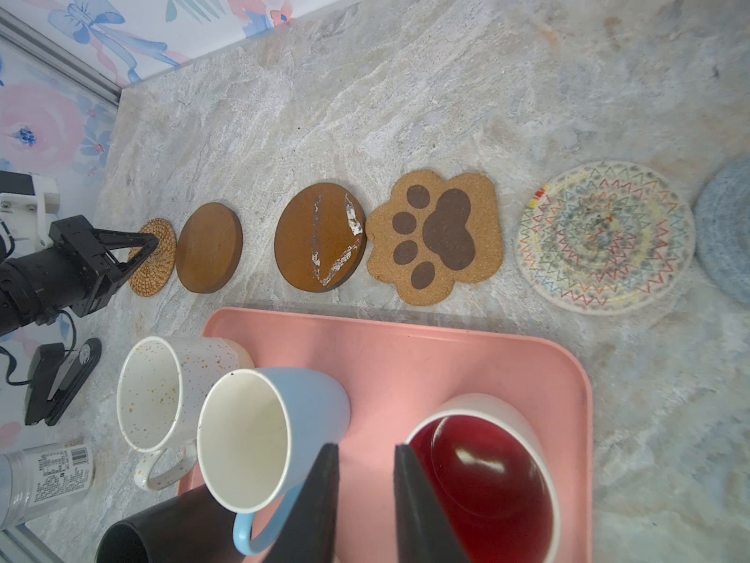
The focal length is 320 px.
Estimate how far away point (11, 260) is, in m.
0.29
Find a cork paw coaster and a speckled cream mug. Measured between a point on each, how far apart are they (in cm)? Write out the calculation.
Cork paw coaster: pixel (434, 235), depth ≈ 28.7 cm
Speckled cream mug: pixel (178, 358), depth ≈ 26.4 cm
Difference across the image ≈ 23.9 cm
Depth difference = 28.7 − 26.4 = 2.3 cm
Total distance = √(difference across the image² + depth difference²) = √(23.9² + 2.3²) = 24.0 cm
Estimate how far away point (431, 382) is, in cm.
26.7
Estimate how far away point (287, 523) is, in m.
0.07
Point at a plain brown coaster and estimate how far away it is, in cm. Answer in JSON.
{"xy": [209, 245], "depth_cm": 40.8}
